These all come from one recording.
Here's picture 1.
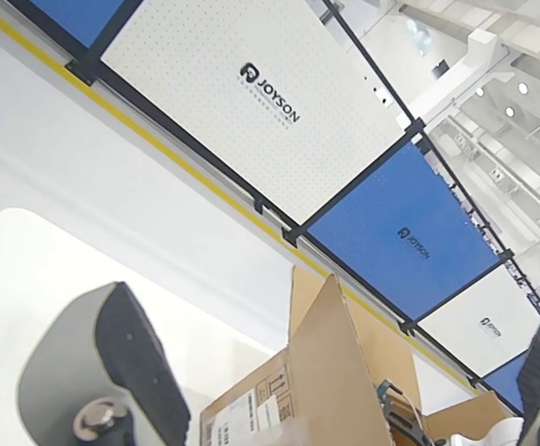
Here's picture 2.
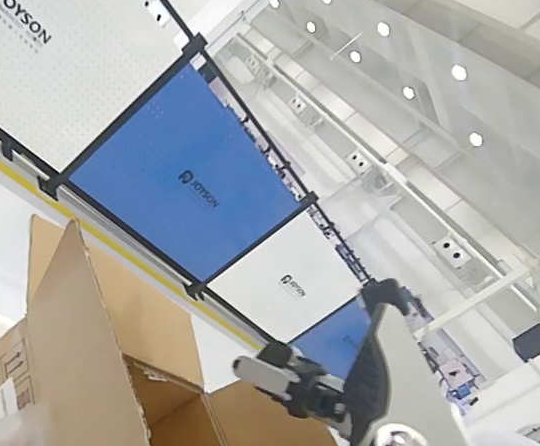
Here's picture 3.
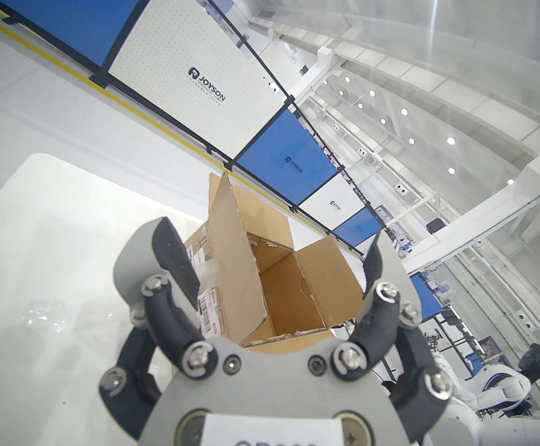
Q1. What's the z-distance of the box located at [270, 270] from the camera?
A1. 0.65 m

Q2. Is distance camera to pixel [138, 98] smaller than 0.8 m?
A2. No

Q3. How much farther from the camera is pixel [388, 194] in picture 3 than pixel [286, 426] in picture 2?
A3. 6.71 m

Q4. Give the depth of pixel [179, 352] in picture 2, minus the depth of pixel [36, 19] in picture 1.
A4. -1.68 m

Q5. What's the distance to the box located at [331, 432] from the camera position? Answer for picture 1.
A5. 0.31 m

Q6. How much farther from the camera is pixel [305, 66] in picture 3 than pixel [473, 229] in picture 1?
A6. 4.37 m

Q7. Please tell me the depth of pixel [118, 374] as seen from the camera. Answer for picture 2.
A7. 0.26 m

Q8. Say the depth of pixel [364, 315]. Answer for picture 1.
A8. 0.60 m

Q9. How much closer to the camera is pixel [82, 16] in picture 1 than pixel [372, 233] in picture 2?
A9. 6.20 m

